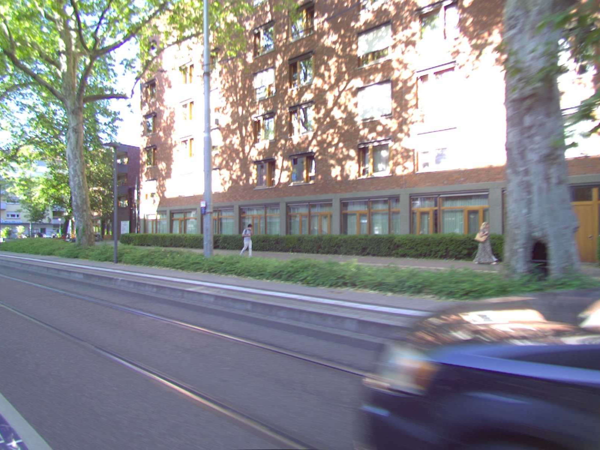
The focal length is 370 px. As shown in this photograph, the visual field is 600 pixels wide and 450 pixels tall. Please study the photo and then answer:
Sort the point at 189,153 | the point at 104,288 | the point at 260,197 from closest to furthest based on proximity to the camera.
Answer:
1. the point at 104,288
2. the point at 260,197
3. the point at 189,153

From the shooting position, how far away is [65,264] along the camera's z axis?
14.2 meters

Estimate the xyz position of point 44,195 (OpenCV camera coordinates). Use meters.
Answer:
(-29.19, -3.34, 41.36)

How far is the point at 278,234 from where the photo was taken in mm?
25414

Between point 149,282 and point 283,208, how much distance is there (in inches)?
625

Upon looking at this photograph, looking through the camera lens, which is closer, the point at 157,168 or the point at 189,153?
the point at 189,153

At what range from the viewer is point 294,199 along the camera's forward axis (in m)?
23.8

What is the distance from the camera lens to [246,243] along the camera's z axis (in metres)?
19.4

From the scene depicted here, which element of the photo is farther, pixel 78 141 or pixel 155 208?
pixel 155 208

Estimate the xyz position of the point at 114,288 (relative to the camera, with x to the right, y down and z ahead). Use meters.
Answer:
(-4.63, 1.53, 9.11)

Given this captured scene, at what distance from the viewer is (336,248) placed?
775 inches

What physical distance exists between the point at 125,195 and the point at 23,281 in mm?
44276

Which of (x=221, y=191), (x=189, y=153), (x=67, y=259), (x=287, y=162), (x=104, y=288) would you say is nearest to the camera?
(x=104, y=288)

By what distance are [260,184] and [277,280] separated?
18.0 meters

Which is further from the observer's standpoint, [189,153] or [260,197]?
[189,153]

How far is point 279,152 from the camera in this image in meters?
24.6

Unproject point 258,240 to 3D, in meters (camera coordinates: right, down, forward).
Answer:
(-2.58, 0.91, 23.11)

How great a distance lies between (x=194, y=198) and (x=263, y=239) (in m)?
10.1

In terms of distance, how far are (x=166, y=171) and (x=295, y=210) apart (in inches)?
582

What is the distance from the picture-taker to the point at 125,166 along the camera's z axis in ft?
174

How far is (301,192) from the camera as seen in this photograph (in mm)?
23455

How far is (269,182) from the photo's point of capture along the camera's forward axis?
997 inches

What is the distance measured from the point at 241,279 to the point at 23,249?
63.7 ft
